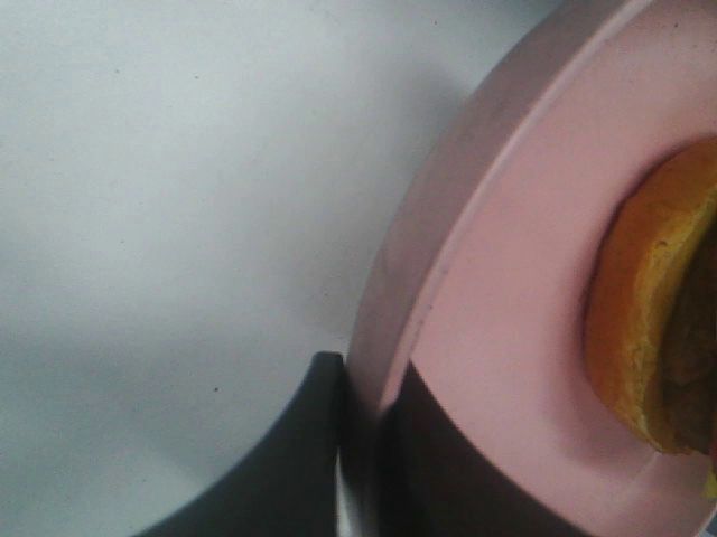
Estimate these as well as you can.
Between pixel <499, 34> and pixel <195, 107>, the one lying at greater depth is pixel <499, 34>.
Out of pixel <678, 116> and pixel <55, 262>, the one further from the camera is pixel <55, 262>.
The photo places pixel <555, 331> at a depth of 6.2 inches.
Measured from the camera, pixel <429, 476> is 2.9 inches away.
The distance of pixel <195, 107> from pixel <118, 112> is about 0.9 inches.
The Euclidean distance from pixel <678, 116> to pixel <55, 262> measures 7.0 inches.
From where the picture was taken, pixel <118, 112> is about 6.6 inches away.
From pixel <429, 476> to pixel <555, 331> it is 3.8 inches.
